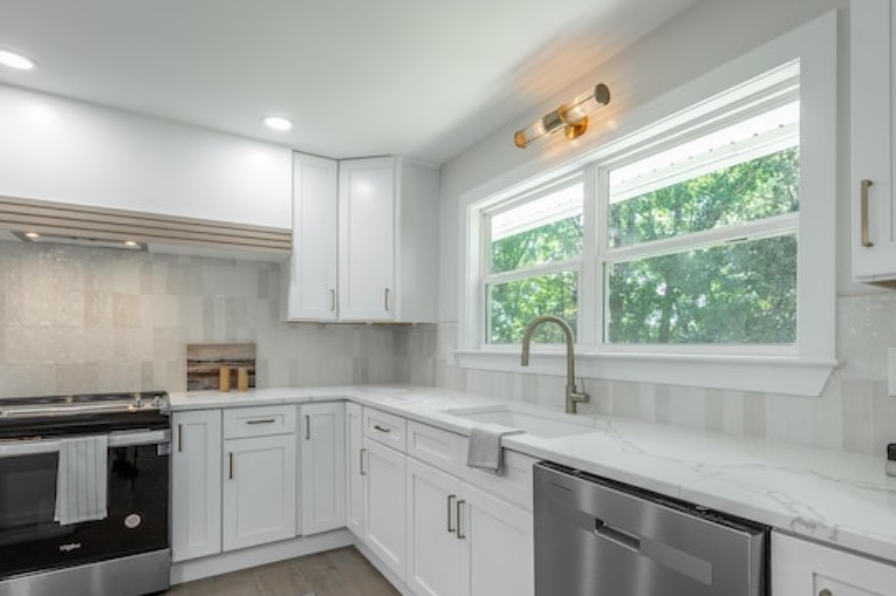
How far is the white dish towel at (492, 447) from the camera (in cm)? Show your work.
Endpoints: (467, 465), (520, 430)
Physical size ≈ 21.1 cm
Apparent size = √((520 - 467)² + (465 - 430)²) = 64 px
Focal length ≈ 490 px
Depth = focal length · physical size / apparent size = 490 · 21.1 / 64 = 161.5 cm
